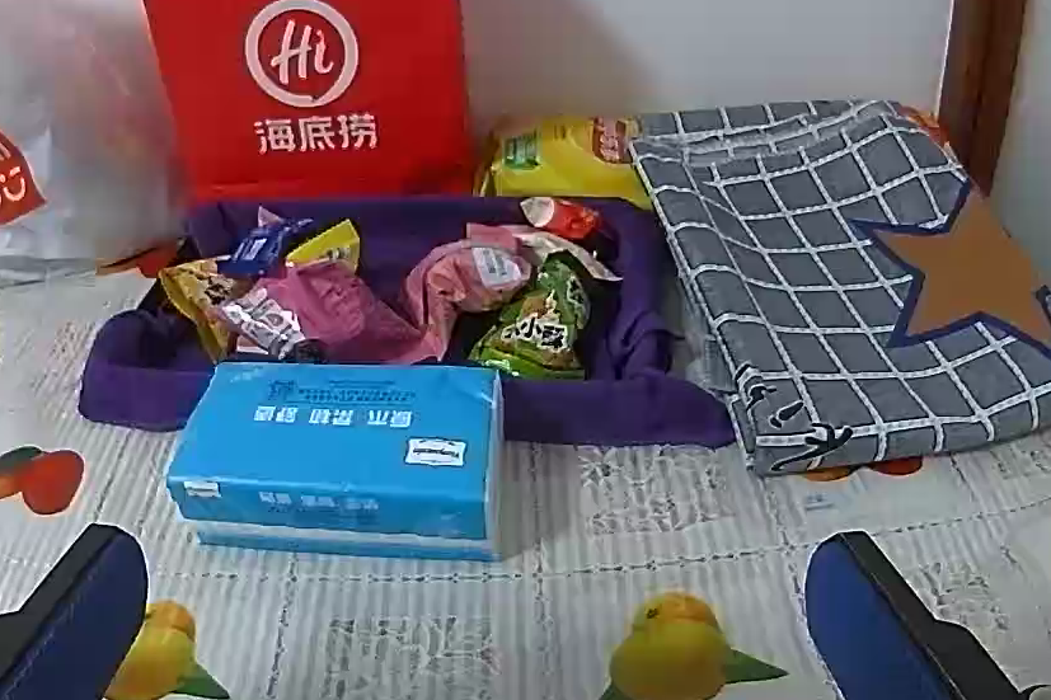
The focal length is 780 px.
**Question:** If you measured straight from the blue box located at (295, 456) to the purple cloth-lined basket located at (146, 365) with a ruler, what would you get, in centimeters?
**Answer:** The 3D distance between the blue box located at (295, 456) and the purple cloth-lined basket located at (146, 365) comes to 18.3 centimeters.

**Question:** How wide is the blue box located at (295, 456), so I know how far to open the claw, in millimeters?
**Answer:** The real width of the blue box located at (295, 456) is roughly 91 millimeters.

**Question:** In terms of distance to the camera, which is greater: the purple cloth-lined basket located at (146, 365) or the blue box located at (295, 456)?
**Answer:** Between the purple cloth-lined basket located at (146, 365) and the blue box located at (295, 456), the object deeper in the scene is the purple cloth-lined basket.

